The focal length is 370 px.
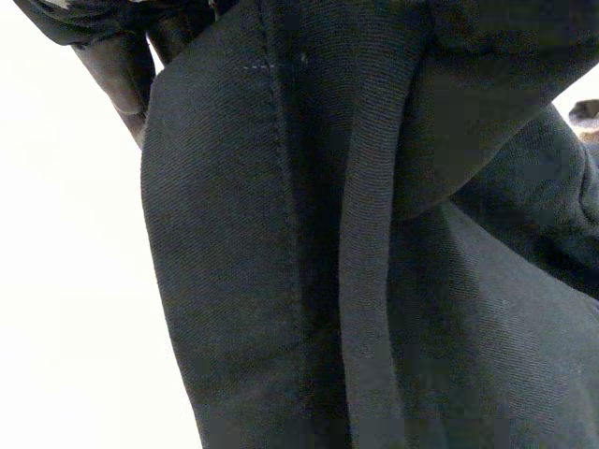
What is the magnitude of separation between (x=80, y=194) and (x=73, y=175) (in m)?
0.029

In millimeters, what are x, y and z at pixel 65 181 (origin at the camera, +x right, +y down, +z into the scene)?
(-340, -66, 527)

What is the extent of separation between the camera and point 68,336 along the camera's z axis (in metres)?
0.539

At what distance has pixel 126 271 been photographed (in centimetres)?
57.3

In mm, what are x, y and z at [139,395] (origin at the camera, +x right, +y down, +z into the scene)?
(-249, 260, 565)

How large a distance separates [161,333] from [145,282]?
0.091 m

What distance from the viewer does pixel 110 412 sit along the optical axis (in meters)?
0.551

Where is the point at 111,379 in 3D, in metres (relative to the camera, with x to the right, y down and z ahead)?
(-0.297, 0.239, 0.574)

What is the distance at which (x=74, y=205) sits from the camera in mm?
534

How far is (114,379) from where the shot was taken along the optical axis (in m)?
0.575

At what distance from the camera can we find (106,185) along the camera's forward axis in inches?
21.68

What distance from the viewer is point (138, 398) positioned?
1.839 ft

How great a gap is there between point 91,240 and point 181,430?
0.304m

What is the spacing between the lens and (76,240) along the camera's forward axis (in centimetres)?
53.8

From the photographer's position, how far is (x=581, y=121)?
0.564m
